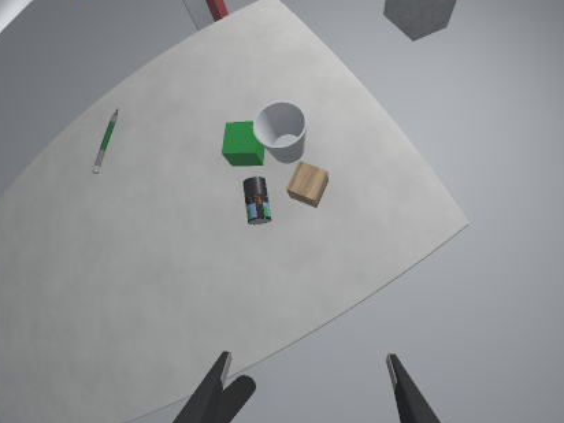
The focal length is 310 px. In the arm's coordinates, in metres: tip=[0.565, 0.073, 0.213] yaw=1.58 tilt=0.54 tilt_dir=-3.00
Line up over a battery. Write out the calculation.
Battery: at (256, 200)
Spot straight below the gripper: (324, 311)
Error right in the image ≈ -0.093 m
Error up in the image ≈ 0.147 m
Image right, in the arm's axes = (cos(yaw), sin(yaw)) = (cos(1.58), sin(1.58)) = (-0.009, 1.000)
Image up, in the arm's axes = (-sin(yaw), cos(yaw)) = (-1.000, -0.009)
Move = error right · image right + error up · image up = -0.093 · (-0.009, 1.000) + 0.147 · (-1.000, -0.009) = (-0.146, -0.094) m
New position = tip + move = (0.565, 0.073) + (-0.146, -0.094) = (0.419, -0.021) m
Length of the move = √((-0.146)² + (-0.094)²) = 0.174 m
Lined up already (within 0.02 m)? 0.174 ≥ 0.02, so no
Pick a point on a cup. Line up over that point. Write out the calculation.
Cup: at (282, 130)
Spot straight below the gripper: (324, 311)
Error right in the image ≈ -0.066 m
Error up in the image ≈ 0.261 m
Image right, in the arm's axes = (cos(yaw), sin(yaw)) = (cos(1.58), sin(1.58)) = (-0.009, 1.000)
Image up, in the arm's axes = (-sin(yaw), cos(yaw)) = (-1.000, -0.009)
Move = error right · image right + error up · image up = -0.066 · (-0.009, 1.000) + 0.261 · (-1.000, -0.009) = (-0.260, -0.068) m
New position = tip + move = (0.565, 0.073) + (-0.260, -0.068) = (0.305, 0.005) m
Length of the move = √((-0.260)² + (-0.068)²) = 0.269 m
Lined up already (within 0.02 m)? 0.269 ≥ 0.02, so no
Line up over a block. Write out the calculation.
Block: at (307, 184)
Spot straight below the gripper: (324, 311)
Error right in the image ≈ -0.023 m
Error up in the image ≈ 0.166 m
Image right, in the arm's axes = (cos(yaw), sin(yaw)) = (cos(1.58), sin(1.58)) = (-0.009, 1.000)
Image up, in the arm's axes = (-sin(yaw), cos(yaw)) = (-1.000, -0.009)
Move = error right · image right + error up · image up = -0.023 · (-0.009, 1.000) + 0.166 · (-1.000, -0.009) = (-0.166, -0.024) m
New position = tip + move = (0.565, 0.073) + (-0.166, -0.024) = (0.399, 0.049) m
Length of the move = √((-0.166)² + (-0.024)²) = 0.168 m
Lined up already (within 0.02 m)? 0.168 ≥ 0.02, so no
